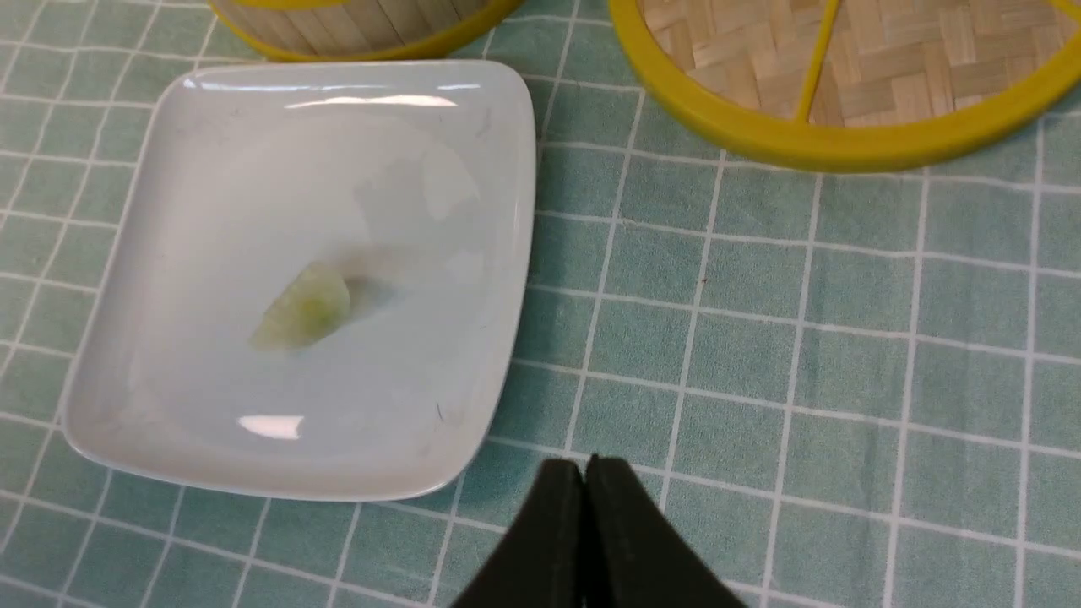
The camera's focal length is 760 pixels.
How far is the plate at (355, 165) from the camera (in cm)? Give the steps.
Actual size ≈ 24.0 cm
Edge pixels: (271, 495), (333, 64)
Size in pixels = √((333 - 271)² + (495 - 64)²) = 435 px
Depth = focal length · actual size / size in pixels = 760 · 24.0 / 435 = 41.9 cm
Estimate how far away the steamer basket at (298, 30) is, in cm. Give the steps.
Actual size ≈ 15.2 cm
Edge pixels: (232, 30), (486, 30)
Size in pixels = 486 - 232 = 254 px
Depth = focal length · actual size / size in pixels = 760 · 15.2 / 254 = 45.5 cm
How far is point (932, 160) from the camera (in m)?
0.357
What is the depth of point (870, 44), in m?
0.361
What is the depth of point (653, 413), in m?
0.354
